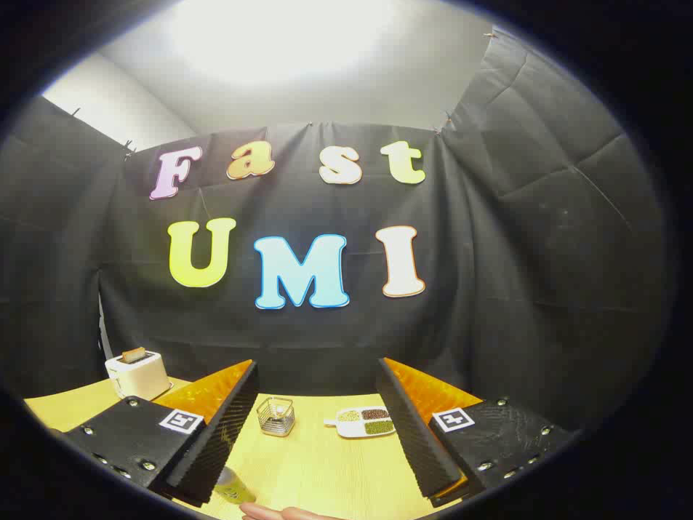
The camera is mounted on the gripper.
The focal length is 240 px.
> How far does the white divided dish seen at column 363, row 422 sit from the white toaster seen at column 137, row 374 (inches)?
26 inches
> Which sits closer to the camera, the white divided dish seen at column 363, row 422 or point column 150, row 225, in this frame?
the white divided dish seen at column 363, row 422
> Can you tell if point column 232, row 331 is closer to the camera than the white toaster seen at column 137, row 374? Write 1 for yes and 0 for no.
0
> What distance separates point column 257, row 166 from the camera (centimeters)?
95 centimeters
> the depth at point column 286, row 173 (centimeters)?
94 centimeters
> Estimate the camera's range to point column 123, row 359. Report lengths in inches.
16 inches
